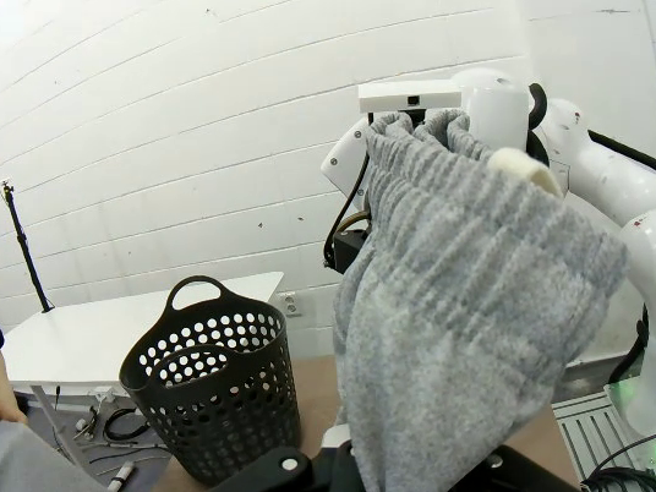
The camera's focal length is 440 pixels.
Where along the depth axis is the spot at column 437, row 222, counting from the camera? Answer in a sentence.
In this image, the depth of the spot at column 437, row 222 is roughly 3.3 inches.
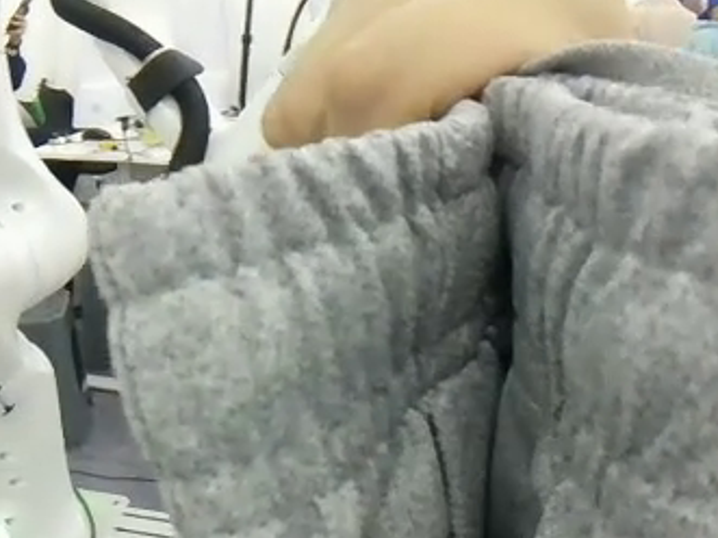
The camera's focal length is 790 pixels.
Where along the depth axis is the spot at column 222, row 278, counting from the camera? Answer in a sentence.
In this image, the depth of the spot at column 222, row 278 is roughly 2.8 inches.
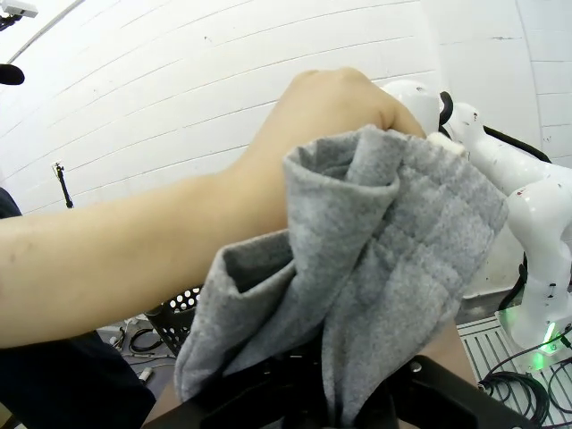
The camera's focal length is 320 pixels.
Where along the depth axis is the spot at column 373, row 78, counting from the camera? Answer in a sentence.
In this image, the depth of the spot at column 373, row 78 is roughly 56.7 inches.
